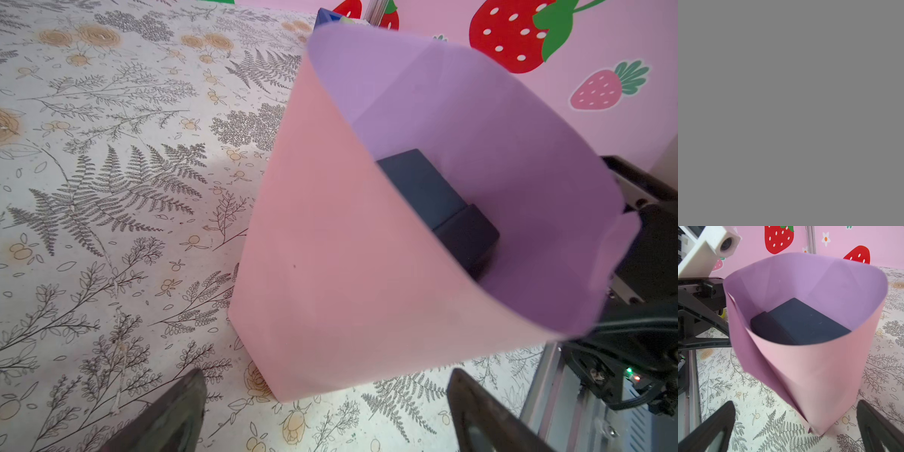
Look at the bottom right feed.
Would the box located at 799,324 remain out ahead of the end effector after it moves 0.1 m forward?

nope

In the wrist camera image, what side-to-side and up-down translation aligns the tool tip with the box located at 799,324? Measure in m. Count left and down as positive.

[-0.01, -0.03]

